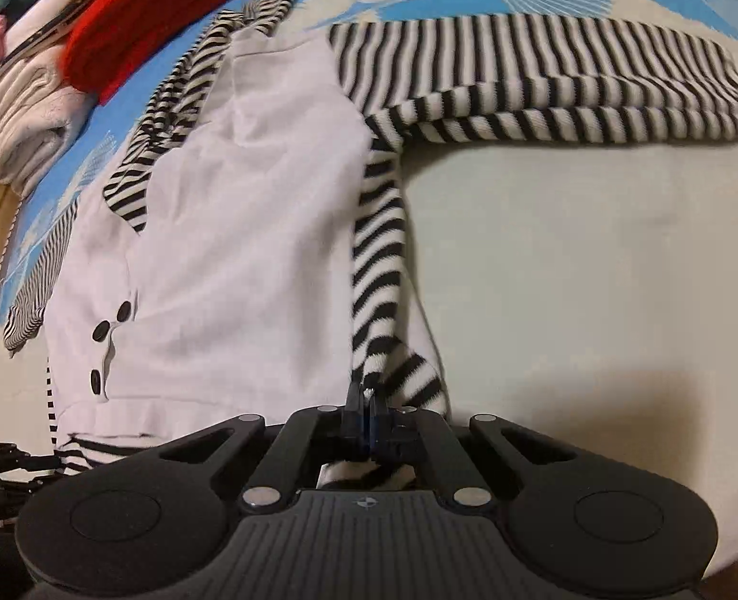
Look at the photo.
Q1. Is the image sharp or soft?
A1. The image is a little soft and grainy, but the main objects are clear.

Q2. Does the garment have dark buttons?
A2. Yes, there are dark buttons on its pale fabric.

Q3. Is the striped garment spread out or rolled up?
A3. Mostly spread out

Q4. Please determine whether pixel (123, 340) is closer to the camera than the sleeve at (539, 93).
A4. No

